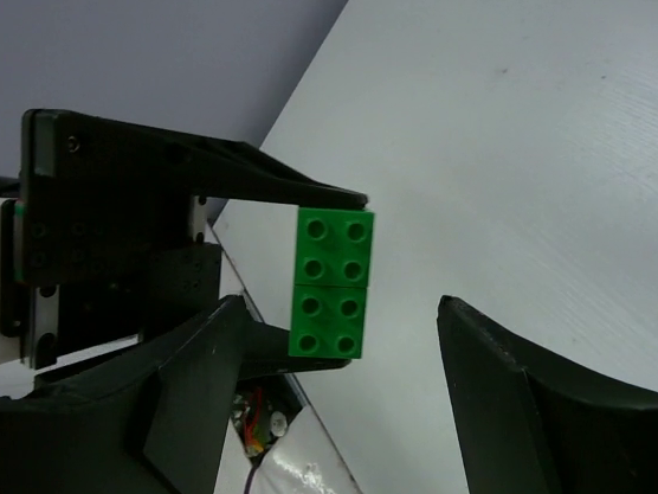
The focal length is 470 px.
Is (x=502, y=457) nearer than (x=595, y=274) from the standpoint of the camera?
Yes

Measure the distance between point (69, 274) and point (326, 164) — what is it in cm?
46.1

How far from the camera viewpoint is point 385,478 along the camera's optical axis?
1.512ft

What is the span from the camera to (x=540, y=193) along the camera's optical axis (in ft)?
1.33

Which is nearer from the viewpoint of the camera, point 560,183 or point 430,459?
point 560,183

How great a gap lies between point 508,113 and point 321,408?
372mm

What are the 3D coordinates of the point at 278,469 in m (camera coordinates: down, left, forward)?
(0.266, 0.060, 0.561)

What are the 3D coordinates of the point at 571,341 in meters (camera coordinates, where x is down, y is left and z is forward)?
(0.076, -0.194, 0.367)

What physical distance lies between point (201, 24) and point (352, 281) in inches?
21.91

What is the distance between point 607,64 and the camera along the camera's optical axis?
385 mm

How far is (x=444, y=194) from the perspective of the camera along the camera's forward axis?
1.554 ft

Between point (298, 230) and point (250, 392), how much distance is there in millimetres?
470

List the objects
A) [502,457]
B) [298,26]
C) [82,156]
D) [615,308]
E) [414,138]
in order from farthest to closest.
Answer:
[298,26] > [414,138] > [615,308] > [82,156] > [502,457]

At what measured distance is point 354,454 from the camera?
491mm

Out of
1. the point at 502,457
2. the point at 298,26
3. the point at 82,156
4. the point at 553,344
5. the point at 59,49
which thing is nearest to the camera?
the point at 502,457

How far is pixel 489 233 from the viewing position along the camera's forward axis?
0.43 metres

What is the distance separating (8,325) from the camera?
0.539 feet

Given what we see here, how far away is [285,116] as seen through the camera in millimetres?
688

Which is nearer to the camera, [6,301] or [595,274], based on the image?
[6,301]

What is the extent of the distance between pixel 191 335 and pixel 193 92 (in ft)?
2.06

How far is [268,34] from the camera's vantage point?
661mm

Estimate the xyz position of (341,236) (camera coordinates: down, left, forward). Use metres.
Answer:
(-0.004, -0.005, 0.180)

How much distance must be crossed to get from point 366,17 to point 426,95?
0.17 meters
